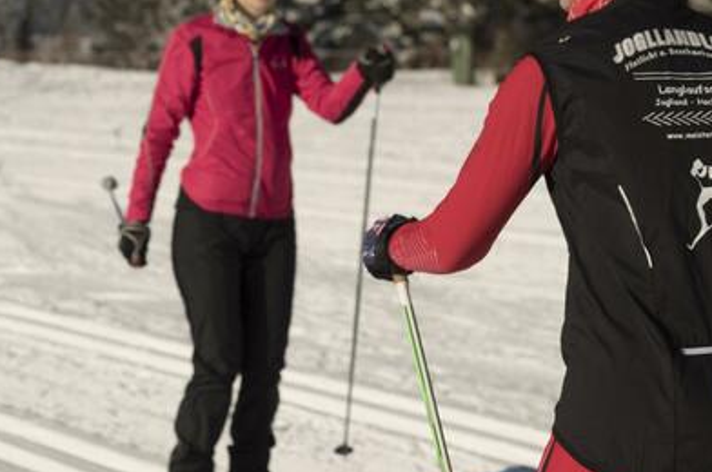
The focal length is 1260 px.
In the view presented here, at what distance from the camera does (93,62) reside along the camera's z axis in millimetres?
34102

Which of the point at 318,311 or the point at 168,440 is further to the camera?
the point at 318,311

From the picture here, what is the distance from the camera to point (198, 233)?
4.55 meters

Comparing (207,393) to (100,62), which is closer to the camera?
(207,393)

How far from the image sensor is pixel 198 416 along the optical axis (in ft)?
15.3

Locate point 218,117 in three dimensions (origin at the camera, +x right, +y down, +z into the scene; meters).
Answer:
(-0.50, -0.43, 4.57)

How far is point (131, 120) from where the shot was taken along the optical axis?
18.6 m

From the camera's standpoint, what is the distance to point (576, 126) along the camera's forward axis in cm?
200

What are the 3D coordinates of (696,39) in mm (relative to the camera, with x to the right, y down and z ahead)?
(538, -312, 2073)

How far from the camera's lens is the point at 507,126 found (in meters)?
2.06

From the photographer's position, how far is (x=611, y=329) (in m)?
2.05

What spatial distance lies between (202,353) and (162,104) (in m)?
0.96

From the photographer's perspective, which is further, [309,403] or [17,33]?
[17,33]

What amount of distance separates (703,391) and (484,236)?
17.2 inches

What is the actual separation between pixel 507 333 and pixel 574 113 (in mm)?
6127

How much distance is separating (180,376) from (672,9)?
513cm

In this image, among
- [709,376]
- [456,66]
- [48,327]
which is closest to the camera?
[709,376]

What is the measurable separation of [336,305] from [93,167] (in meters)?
6.80

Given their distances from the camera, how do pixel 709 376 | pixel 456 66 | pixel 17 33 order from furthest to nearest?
pixel 17 33 > pixel 456 66 > pixel 709 376

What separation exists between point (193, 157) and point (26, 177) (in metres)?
9.73

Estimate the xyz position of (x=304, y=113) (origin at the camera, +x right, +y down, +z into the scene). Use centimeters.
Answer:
(-79, -184, 1896)

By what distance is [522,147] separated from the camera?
6.75ft

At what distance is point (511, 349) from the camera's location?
7646 millimetres
